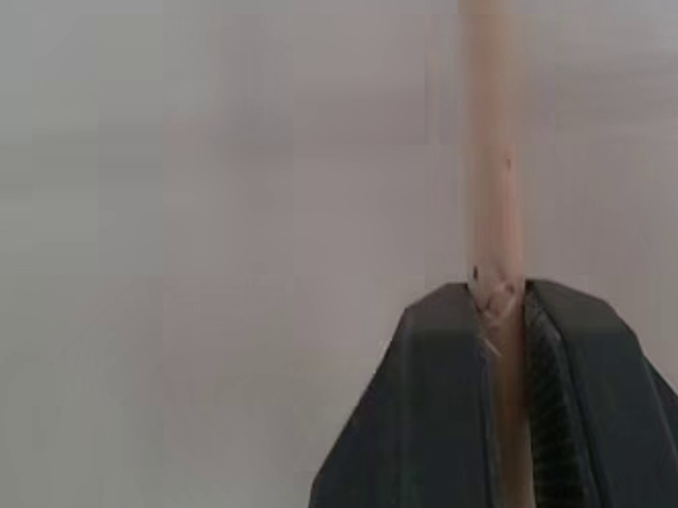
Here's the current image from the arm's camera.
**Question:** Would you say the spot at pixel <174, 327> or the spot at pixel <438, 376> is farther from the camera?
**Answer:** the spot at pixel <174, 327>

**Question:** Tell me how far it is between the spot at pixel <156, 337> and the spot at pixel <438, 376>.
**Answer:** roughly 0.07 m

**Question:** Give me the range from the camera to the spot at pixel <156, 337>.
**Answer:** roughly 0.13 m

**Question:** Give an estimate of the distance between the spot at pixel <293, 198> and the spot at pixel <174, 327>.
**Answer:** roughly 0.03 m

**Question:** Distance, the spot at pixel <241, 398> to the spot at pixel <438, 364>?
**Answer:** roughly 0.06 m

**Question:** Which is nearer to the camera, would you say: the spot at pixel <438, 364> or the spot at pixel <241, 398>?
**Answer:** the spot at pixel <438, 364>

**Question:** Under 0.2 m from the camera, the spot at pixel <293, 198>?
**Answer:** yes

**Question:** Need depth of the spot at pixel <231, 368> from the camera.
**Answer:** roughly 0.12 m

